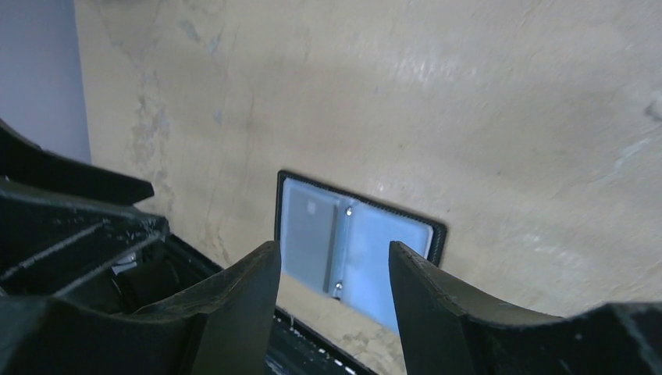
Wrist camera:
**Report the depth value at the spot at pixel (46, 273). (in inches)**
7 in.

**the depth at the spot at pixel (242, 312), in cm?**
9 cm.

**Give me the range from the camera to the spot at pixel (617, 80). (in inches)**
7 in.

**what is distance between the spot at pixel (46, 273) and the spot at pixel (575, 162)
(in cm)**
29 cm.

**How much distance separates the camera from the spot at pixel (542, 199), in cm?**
20 cm.

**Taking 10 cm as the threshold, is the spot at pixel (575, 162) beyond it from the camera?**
Yes.

